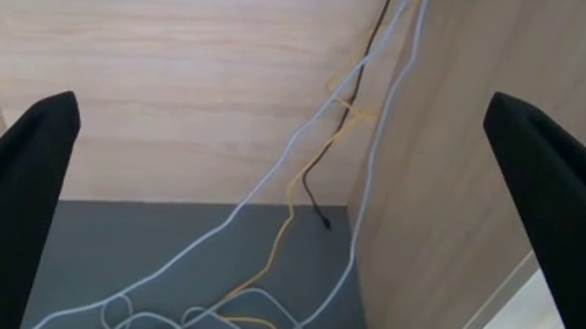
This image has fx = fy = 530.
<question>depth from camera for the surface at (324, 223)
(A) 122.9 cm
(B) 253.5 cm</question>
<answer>(A)</answer>
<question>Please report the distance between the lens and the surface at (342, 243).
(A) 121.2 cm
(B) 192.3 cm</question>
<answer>(A)</answer>
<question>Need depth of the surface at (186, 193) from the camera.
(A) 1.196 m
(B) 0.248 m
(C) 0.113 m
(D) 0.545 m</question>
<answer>(A)</answer>
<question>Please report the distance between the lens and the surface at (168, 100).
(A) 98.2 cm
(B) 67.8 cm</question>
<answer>(A)</answer>
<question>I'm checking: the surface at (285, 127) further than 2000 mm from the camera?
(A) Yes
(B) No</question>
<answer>(B)</answer>
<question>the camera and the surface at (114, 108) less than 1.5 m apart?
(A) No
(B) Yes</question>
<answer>(B)</answer>
